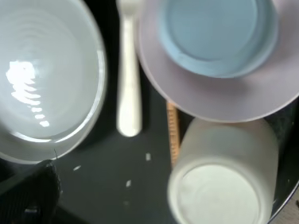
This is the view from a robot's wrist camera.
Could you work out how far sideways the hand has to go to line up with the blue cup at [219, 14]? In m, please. 0.019 m right
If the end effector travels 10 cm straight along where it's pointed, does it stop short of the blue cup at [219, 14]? no
